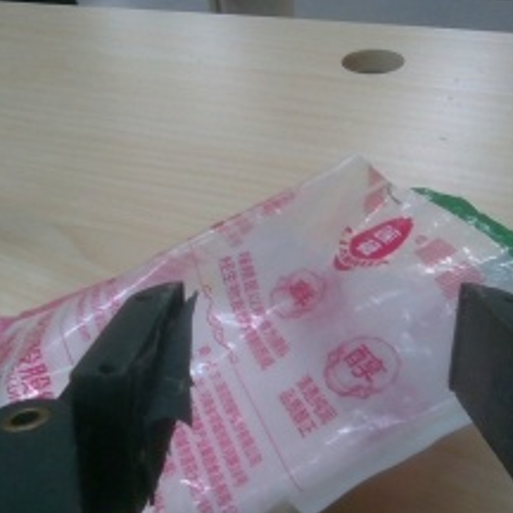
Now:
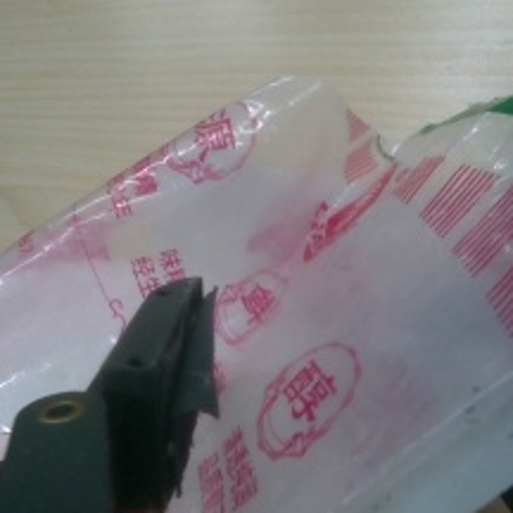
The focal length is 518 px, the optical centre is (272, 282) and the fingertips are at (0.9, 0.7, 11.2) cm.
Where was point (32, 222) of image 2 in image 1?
[94, 254]
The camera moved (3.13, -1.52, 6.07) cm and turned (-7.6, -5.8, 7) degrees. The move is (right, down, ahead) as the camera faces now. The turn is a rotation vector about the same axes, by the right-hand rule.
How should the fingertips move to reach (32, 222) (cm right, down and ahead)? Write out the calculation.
Same point in image 1: (94, 254)
Lens distortion: small
Corrected for the turn = (94, 254) rotated by (7.6, 5.8, -7) degrees = (143, 205)
Parallax in x = 143 − 32 = 111 px
Pixels from centre = 143 − 272 = -129 px
Depth = (focal length × move right − pixels from centre × move ahead) ÷ parallax = (518 × 3.13 − (-129) × 6.07) ÷ 111 = (1621.34 − (-783.03)) ÷ 111 = 2404.37 ÷ 111 = 21.7 cm
Right of the camera = (x − centre x) × depth ÷ focal length = (32 − 272) × 21.7 ÷ 518 = -10.1 cm
Down from the camera = (y − centre y) × depth ÷ focal length = (222 − 282) × 21.7 ÷ 518 = -2.5 cm
Offset = (right, down, depth) − fingertips = (-10.1, -2.5, 21.7) − (0.9, 0.7, 11.2) = (-11.0, -3.2, 10.5) cm
Is that point where the fingertips would close? no
